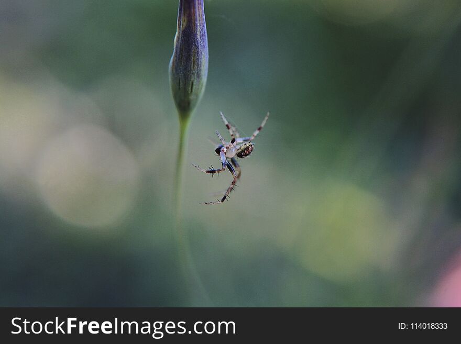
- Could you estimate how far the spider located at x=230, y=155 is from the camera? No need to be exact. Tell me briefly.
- 7 cm.
